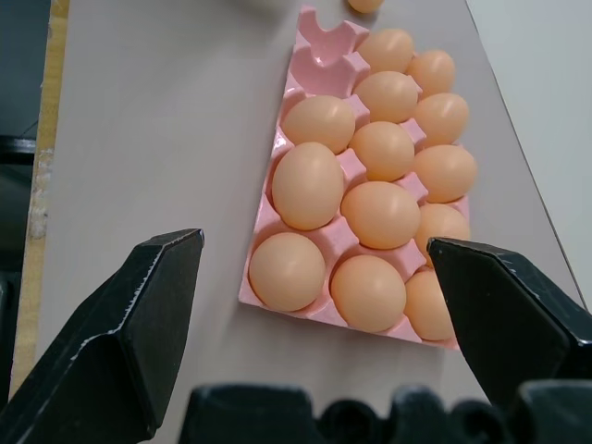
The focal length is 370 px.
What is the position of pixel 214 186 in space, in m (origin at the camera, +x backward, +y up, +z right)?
(-0.221, 0.021, -0.047)

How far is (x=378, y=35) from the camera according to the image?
0.891ft

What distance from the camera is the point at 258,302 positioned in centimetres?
17.5

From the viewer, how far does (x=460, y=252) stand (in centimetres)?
8.7

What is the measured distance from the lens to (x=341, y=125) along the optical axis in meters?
0.212

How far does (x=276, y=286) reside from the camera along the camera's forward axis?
6.75 inches

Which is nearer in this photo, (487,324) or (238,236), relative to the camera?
(487,324)

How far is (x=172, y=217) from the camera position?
20.4 cm

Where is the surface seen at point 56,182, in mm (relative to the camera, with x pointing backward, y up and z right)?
(-190, 20, -123)

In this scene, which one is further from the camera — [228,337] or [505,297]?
[228,337]

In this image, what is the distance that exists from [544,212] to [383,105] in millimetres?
187

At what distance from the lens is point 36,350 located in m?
0.158

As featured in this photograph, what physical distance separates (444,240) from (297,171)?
0.346ft

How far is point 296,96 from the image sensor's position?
228 millimetres

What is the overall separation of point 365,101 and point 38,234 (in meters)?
0.206

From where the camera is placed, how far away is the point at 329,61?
0.913 feet

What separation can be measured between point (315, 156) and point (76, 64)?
16.0cm

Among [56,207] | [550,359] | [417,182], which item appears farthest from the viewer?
[417,182]

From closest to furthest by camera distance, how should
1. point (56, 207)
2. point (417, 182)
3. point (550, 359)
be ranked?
1. point (550, 359)
2. point (56, 207)
3. point (417, 182)

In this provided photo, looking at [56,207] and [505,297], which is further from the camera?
[56,207]

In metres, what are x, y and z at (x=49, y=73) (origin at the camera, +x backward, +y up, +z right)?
(-0.214, 0.087, -0.144)

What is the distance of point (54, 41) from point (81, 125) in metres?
0.065

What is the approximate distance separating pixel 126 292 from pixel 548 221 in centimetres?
35.2
